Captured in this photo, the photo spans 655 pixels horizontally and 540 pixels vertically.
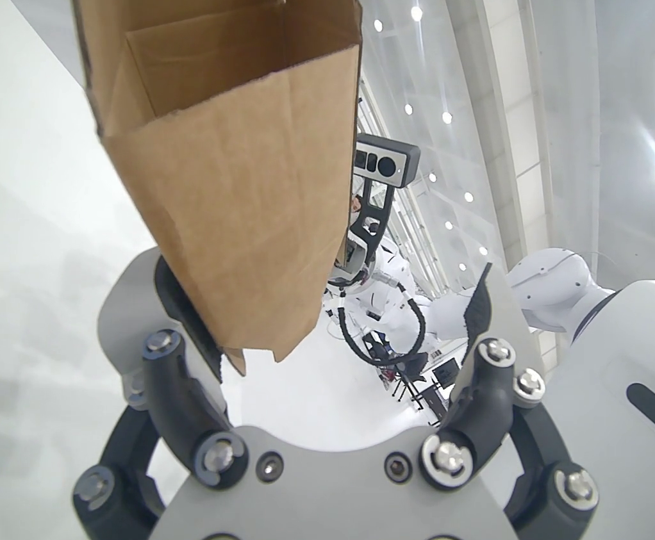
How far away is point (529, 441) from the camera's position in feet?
0.249

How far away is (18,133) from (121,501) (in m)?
0.381

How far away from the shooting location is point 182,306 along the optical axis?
9.5cm

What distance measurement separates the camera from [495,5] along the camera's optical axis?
3.380 metres

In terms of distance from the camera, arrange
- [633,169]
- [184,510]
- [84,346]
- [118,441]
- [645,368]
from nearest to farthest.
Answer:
[184,510]
[118,441]
[84,346]
[645,368]
[633,169]

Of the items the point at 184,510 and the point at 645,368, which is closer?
the point at 184,510

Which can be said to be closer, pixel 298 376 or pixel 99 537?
pixel 99 537

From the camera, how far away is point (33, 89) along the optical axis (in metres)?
0.327

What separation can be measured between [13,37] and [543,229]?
6741mm

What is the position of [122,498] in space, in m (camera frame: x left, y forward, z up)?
(0.044, 0.066, -0.049)

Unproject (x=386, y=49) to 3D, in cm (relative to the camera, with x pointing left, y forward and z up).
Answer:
(-102.4, 500.3, 384.0)

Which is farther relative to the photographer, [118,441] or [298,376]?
[298,376]

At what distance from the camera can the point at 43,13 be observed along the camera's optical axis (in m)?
1.703

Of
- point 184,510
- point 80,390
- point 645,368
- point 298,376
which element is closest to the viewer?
point 184,510

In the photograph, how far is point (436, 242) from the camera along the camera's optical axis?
669.5 centimetres

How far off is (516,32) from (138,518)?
536.3 cm

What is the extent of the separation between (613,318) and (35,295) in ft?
1.891

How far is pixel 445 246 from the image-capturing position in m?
6.722

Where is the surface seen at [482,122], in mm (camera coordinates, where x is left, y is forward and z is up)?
(-2553, 4777, 2424)

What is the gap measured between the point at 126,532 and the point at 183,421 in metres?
0.023

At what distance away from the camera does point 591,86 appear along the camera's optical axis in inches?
131.56

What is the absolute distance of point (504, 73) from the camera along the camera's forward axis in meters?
3.853

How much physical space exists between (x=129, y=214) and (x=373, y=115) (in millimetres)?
6386
